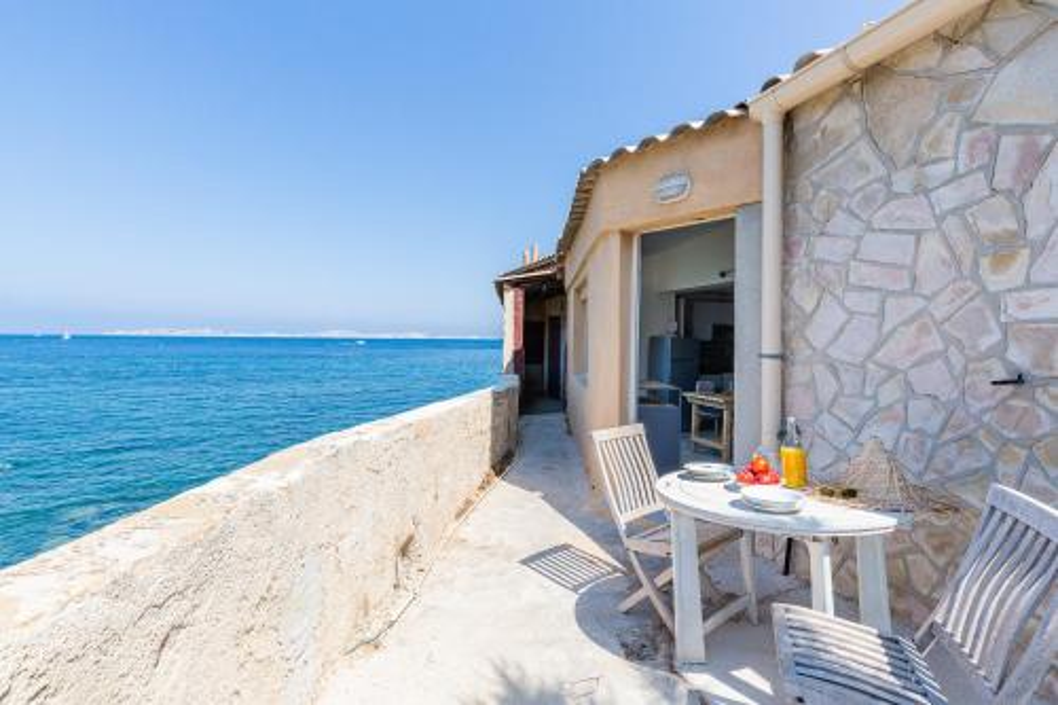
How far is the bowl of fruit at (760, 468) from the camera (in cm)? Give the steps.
Edge pixels: (735, 475), (779, 475)
True size ≈ 25.1 cm
Apparent size = 779 - 735 = 44 px
Focal length ≈ 500 px
Depth = focal length * true size / apparent size = 500 * 25.1 / 44 = 285.2 cm
